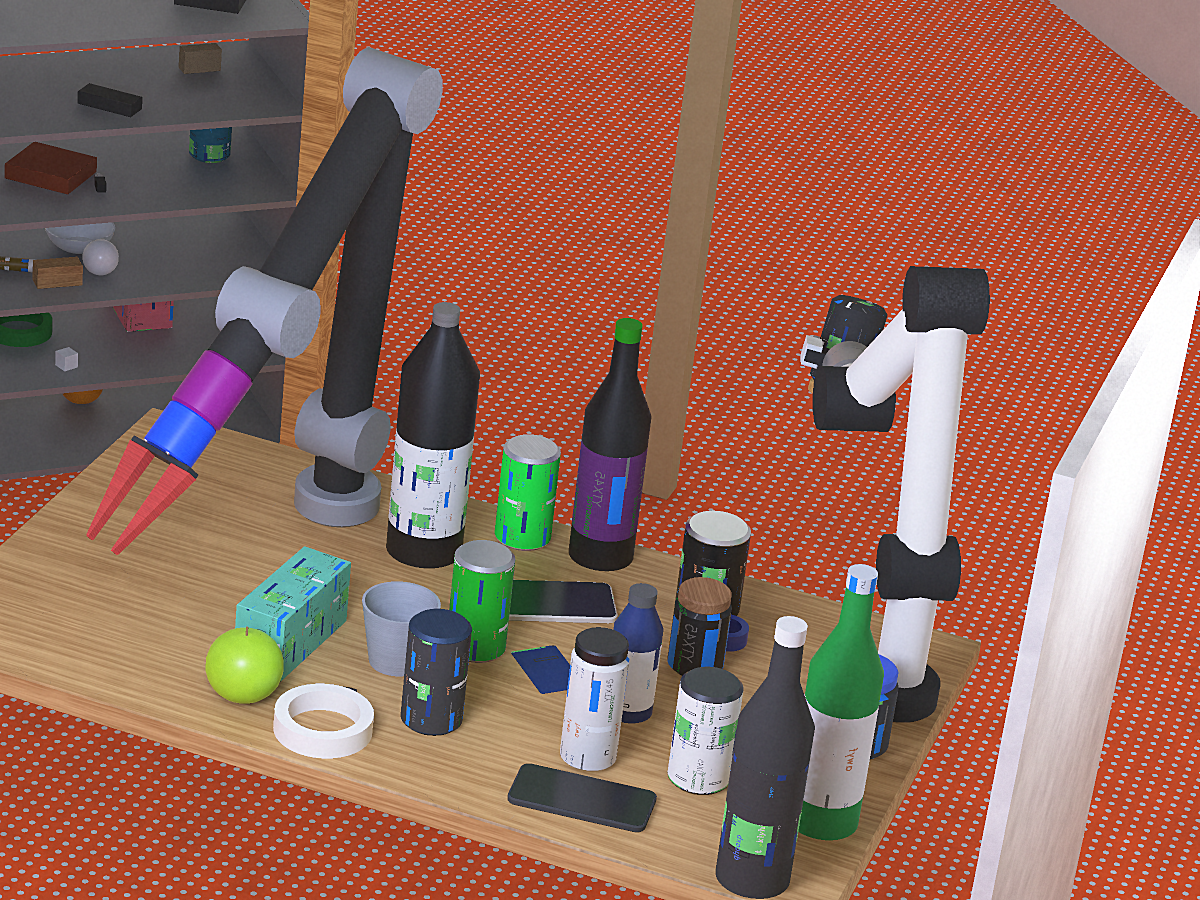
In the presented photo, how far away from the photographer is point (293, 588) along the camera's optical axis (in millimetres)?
3734

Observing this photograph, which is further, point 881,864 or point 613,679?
point 881,864

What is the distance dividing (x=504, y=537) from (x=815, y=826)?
2.040 ft

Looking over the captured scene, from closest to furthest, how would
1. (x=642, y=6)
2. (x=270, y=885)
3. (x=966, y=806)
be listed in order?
(x=270, y=885)
(x=966, y=806)
(x=642, y=6)

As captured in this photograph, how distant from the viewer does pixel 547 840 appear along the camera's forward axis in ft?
11.53

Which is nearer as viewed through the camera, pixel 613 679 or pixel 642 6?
pixel 613 679

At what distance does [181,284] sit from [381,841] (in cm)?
113.6

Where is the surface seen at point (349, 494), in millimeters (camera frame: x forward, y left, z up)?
(4005, 289, -51)

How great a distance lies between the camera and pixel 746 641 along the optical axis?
387.3 centimetres

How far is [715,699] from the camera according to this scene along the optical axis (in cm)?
355.2

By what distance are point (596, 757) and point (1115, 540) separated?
0.58 m

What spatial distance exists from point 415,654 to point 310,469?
496 mm

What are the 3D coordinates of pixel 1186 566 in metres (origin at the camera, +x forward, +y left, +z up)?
(5.643, -0.955, -0.190)

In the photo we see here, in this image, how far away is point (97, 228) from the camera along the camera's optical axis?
5575 millimetres

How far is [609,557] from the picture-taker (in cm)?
397.5

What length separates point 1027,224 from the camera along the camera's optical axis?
673.8cm

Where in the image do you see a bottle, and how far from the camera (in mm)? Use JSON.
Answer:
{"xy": [843, 714], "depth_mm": 3489}

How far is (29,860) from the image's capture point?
4.63 metres
